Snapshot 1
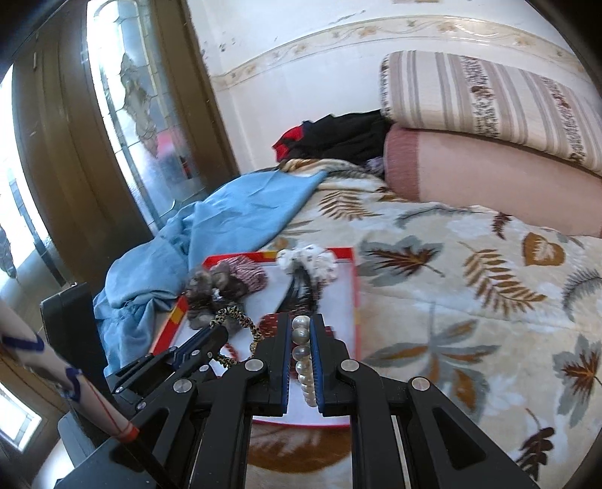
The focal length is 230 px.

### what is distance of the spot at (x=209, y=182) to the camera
Around 43.1 in.

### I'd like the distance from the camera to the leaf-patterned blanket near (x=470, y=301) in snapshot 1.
Around 9.9 in.

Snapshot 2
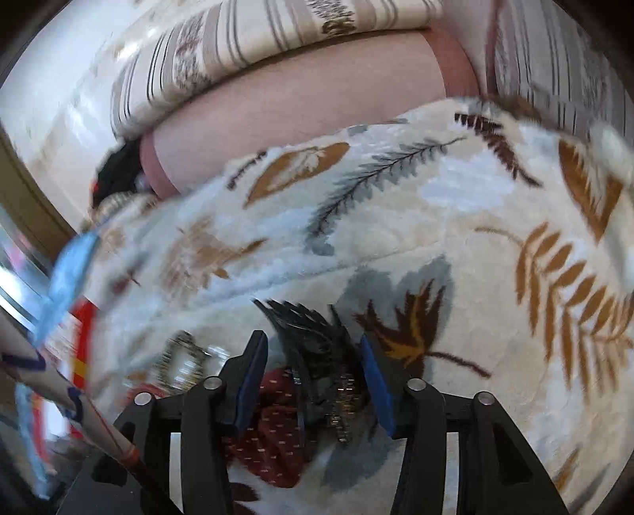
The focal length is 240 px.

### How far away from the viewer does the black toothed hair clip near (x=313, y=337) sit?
Around 6.0 in.

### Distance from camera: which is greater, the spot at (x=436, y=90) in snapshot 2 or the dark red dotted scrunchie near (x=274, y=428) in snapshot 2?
The spot at (x=436, y=90) in snapshot 2.

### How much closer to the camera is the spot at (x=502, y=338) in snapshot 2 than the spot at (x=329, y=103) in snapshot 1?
25.9 in.

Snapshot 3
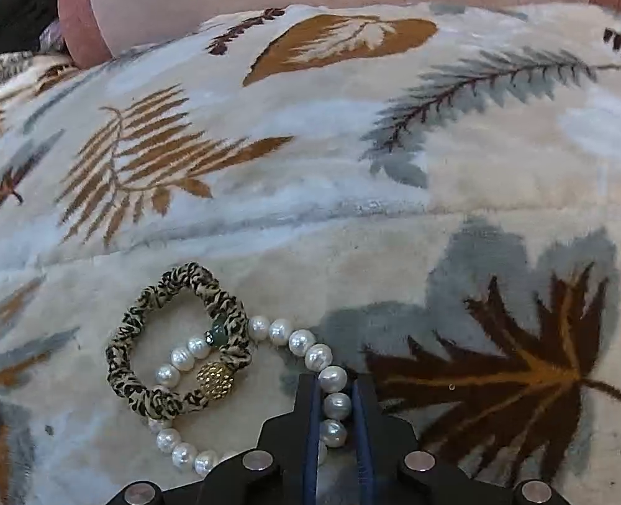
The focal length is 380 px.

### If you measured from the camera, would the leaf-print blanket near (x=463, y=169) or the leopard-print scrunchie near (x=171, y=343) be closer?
The leopard-print scrunchie.

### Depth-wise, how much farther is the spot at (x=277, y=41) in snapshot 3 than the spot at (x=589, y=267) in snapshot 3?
Around 5.9 in.

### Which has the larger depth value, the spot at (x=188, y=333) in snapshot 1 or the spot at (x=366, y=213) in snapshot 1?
The spot at (x=366, y=213) in snapshot 1.

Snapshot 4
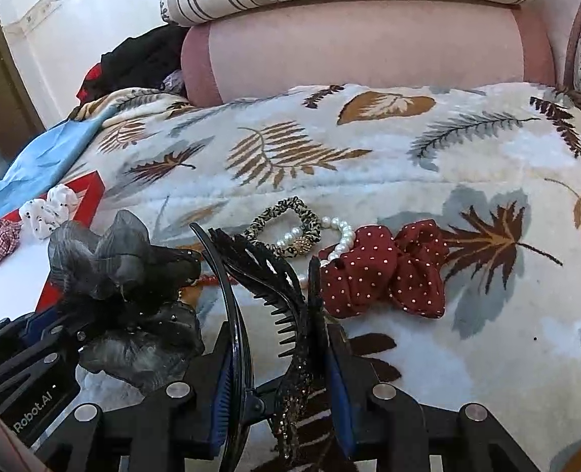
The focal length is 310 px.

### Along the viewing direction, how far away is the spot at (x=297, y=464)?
Around 4.7 in.

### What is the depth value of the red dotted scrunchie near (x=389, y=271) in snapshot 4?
Around 6.3 in.

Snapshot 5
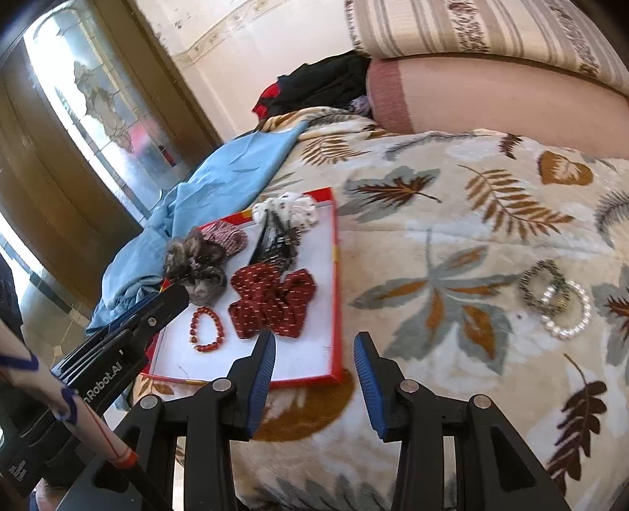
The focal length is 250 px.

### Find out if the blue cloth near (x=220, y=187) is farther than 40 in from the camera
No.

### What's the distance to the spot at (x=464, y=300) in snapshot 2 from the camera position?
Around 5.3 in.

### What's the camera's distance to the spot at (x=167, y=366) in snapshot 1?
Around 6.1 in.

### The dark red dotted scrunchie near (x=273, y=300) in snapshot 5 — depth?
Around 9.2 in.

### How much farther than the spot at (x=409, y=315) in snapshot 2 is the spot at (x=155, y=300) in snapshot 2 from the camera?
Around 3.9 in.

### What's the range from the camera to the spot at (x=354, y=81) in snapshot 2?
Around 13.0 in.

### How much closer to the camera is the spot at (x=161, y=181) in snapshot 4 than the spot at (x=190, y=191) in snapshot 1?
26.5 in.

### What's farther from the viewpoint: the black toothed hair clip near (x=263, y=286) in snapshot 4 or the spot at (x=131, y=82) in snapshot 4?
The spot at (x=131, y=82) in snapshot 4.

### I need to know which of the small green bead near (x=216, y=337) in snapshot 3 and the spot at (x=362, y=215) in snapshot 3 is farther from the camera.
The spot at (x=362, y=215) in snapshot 3.

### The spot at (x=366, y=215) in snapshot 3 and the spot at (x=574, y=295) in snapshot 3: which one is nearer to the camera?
The spot at (x=574, y=295) in snapshot 3.

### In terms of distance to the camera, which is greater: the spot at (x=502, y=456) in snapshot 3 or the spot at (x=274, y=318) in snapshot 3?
The spot at (x=274, y=318) in snapshot 3.

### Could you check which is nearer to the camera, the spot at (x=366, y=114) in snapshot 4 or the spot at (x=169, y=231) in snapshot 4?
The spot at (x=169, y=231) in snapshot 4.

